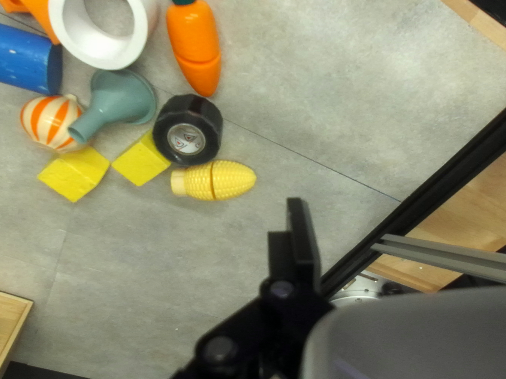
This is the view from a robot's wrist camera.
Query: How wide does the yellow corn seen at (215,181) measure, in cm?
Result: That'd be about 3.7 cm.
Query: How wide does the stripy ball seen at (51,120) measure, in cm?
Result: That'd be about 3.7 cm.
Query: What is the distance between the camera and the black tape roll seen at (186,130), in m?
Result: It's 0.329 m away.
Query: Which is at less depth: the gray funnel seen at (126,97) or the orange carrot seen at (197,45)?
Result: The orange carrot, by the look of it.
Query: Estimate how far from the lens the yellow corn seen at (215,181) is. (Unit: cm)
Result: I'd say 36.2 cm.
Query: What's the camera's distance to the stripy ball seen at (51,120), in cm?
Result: The depth is 30.9 cm.
